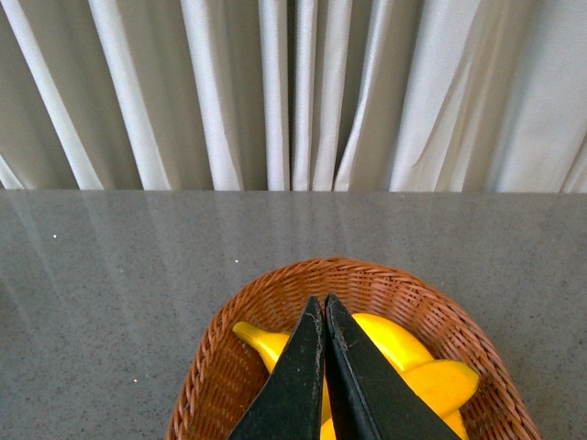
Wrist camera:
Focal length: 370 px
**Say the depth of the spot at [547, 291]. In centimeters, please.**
43.6 cm

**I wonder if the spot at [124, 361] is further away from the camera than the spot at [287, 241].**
no

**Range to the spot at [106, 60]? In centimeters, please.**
54.9 cm

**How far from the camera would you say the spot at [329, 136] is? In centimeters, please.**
58.5 cm

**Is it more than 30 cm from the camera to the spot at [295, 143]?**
yes

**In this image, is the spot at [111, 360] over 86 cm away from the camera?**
no

